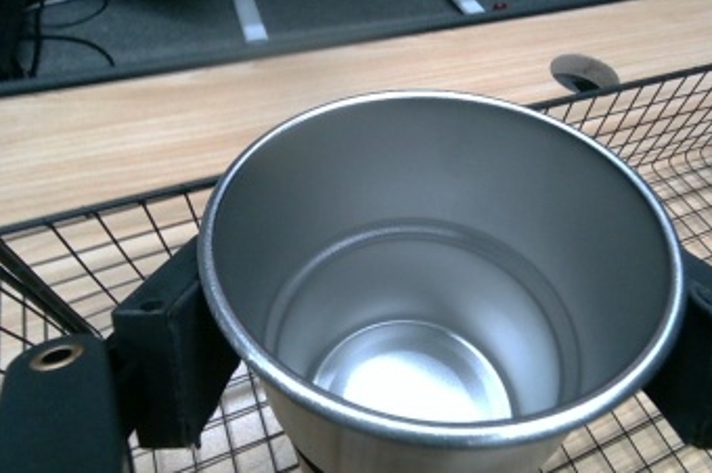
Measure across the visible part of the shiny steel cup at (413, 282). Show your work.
Physical size ≈ 6.4 cm
Opposite edges: (204, 282), (683, 282)
Size in the image = 683 - 204 = 479 px
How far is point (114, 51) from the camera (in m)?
1.310
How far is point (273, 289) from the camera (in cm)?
9.4
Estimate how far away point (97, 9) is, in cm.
142.3
